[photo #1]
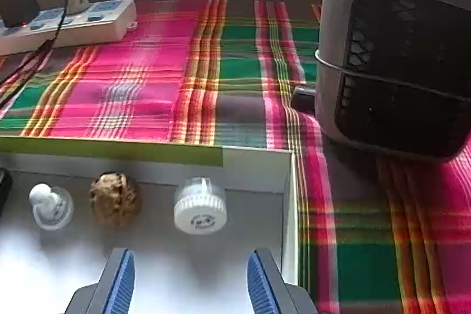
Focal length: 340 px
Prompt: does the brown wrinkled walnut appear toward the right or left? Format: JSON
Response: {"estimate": "left"}

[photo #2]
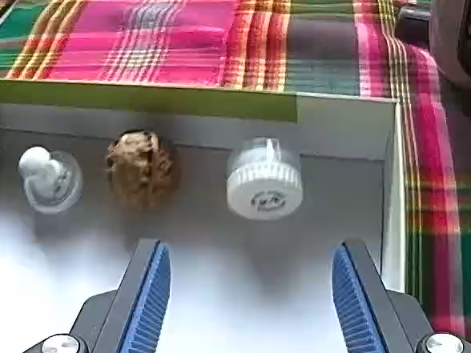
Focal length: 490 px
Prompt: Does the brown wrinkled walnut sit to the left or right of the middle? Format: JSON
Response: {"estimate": "left"}

